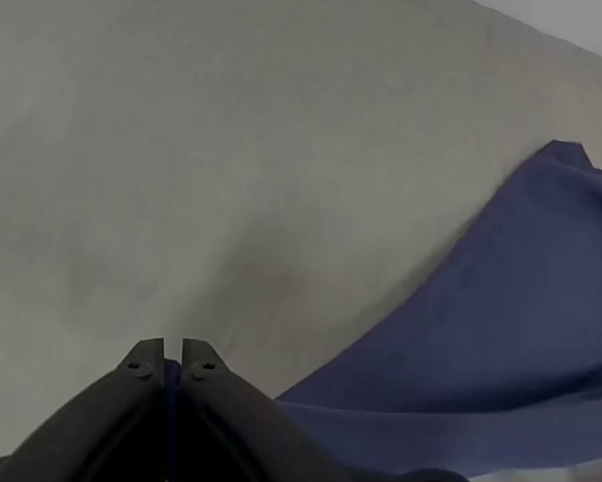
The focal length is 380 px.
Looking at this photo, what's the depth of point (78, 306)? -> It's roughly 17.6 centimetres from the lens.
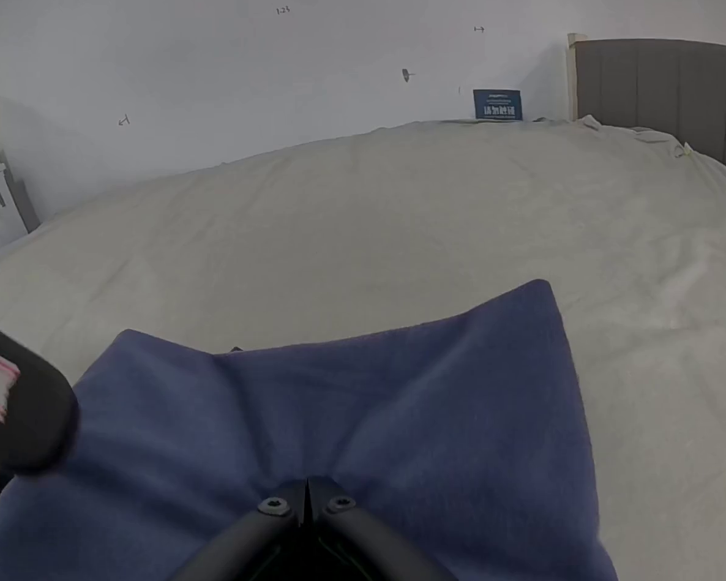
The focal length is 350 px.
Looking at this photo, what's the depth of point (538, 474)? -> It's roughly 10.7 centimetres from the lens.
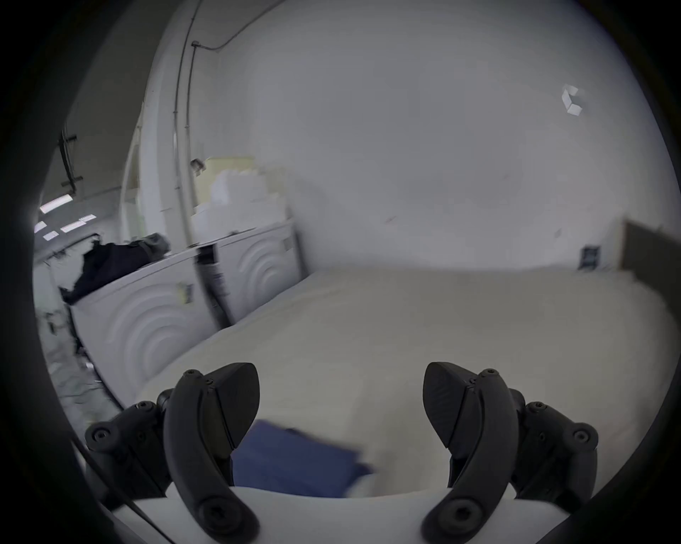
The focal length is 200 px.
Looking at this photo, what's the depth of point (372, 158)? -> It's roughly 97.8 centimetres from the lens.
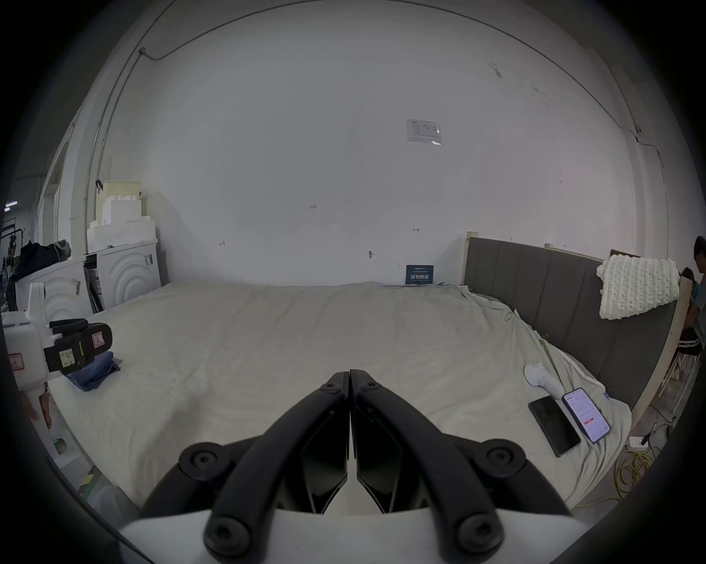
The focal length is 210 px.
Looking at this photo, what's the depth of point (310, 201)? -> It's roughly 115.0 centimetres from the lens.
